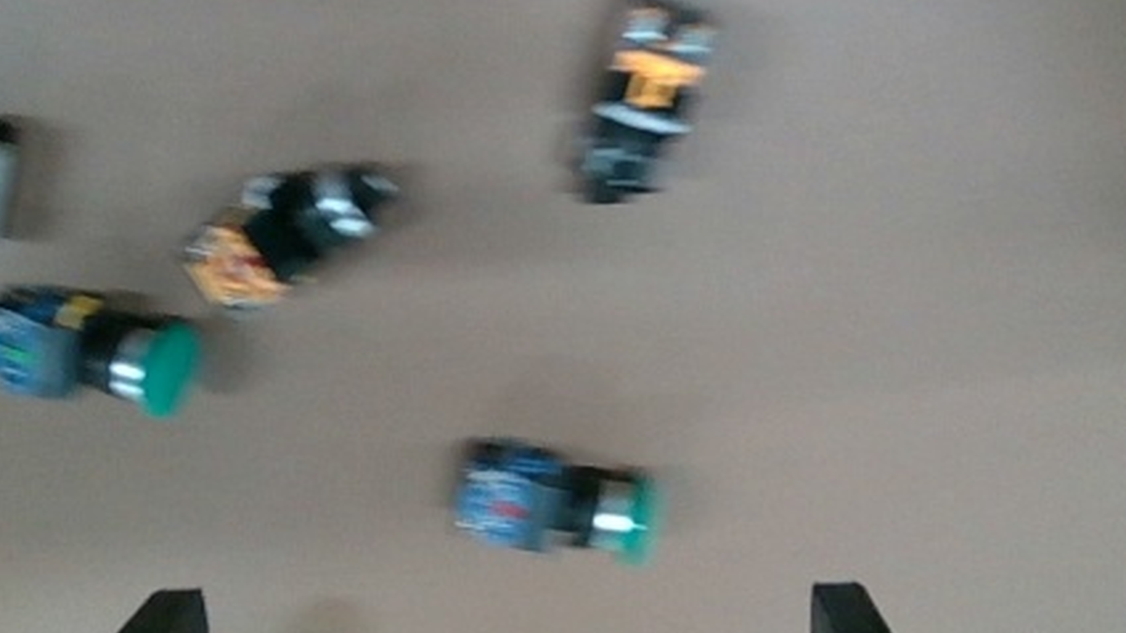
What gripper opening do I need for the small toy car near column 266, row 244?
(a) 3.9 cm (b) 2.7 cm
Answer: a
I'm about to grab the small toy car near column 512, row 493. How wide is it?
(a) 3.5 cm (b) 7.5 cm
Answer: a
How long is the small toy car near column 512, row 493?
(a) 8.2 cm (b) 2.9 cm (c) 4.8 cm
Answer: a
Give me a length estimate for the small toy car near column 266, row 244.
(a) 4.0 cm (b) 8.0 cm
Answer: b
